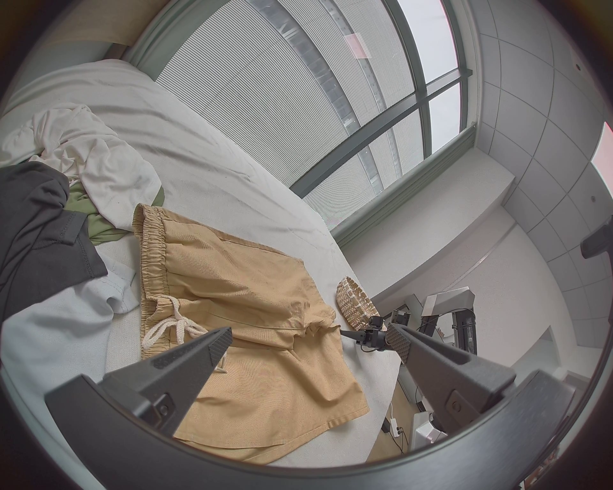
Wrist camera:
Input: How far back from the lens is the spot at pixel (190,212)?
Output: 29.0 centimeters
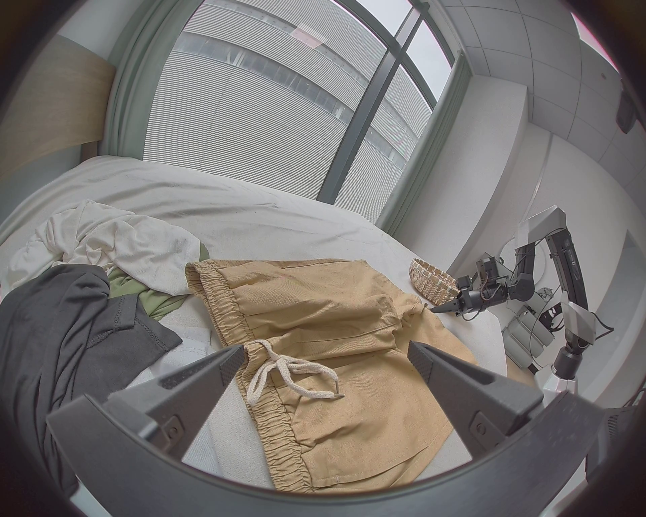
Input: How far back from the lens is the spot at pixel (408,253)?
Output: 101.1 centimeters
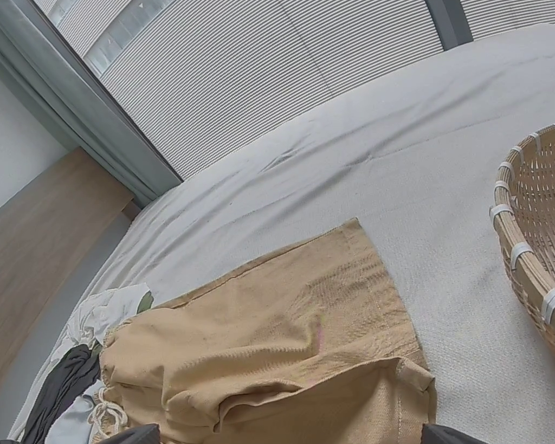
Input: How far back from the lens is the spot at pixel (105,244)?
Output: 122.7 centimeters
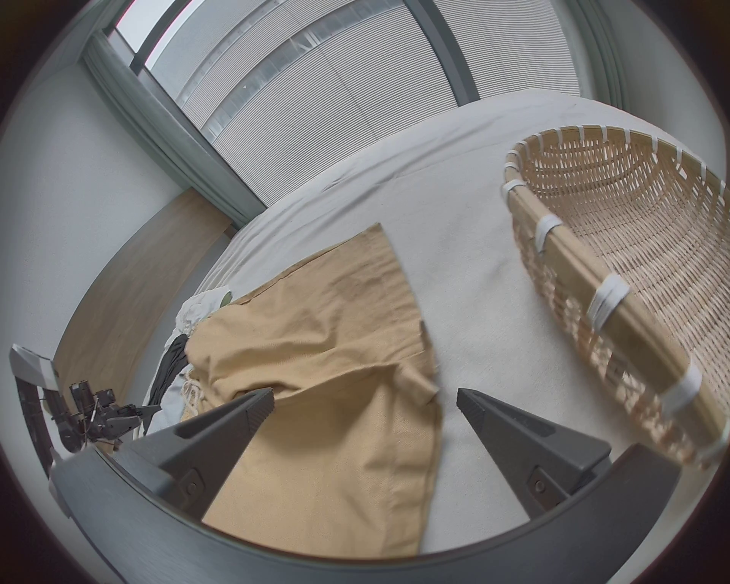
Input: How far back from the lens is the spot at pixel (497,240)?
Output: 15.7 centimeters
